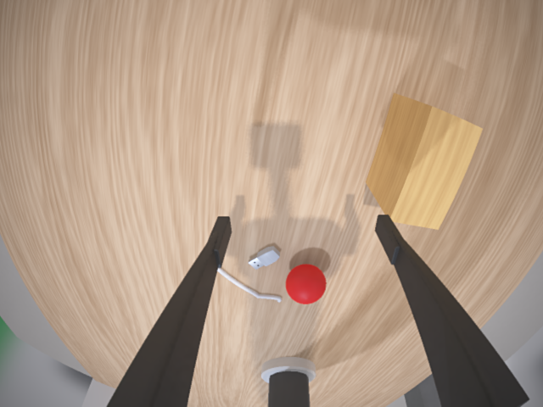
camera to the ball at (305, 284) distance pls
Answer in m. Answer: roughly 0.23 metres
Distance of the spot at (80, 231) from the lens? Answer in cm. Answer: roughly 26 centimetres
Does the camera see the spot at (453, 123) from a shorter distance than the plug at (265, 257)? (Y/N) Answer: Y
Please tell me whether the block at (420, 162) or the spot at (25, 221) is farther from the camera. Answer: the spot at (25, 221)
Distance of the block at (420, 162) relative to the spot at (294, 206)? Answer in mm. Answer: roughly 115 millimetres
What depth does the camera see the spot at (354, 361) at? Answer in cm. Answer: roughly 37 centimetres
